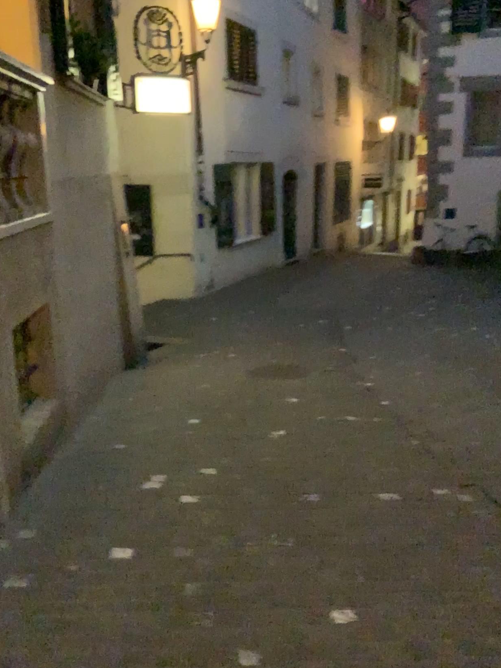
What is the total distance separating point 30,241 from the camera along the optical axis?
385 cm

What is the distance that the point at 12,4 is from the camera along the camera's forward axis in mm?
4074

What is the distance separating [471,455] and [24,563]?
2.82 metres

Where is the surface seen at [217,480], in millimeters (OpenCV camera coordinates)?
(-192, 848, 3819)

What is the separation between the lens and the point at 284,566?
2.84 meters

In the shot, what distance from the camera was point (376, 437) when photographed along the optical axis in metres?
4.63

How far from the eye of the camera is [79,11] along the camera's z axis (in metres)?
4.61

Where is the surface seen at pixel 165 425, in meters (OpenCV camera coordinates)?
(-0.63, 0.67, 4.85)

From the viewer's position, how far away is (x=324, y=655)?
2247mm

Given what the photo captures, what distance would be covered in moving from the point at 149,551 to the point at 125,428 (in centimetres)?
190

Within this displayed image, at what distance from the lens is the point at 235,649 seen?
2.27 metres

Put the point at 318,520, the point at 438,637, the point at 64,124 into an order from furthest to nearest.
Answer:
the point at 64,124 → the point at 318,520 → the point at 438,637

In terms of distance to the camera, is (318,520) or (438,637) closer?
(438,637)

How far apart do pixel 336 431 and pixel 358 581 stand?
2.07 meters

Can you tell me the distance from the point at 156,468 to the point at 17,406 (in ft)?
3.01

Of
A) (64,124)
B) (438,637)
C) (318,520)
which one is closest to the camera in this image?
(438,637)

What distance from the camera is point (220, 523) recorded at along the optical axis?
325 cm

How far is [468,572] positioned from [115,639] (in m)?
1.48

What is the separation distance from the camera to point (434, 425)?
16.0 feet

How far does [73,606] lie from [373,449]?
2407mm

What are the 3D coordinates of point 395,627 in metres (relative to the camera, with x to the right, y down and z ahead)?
(0.52, 1.06, 2.40)

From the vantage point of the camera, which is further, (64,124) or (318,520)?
(64,124)
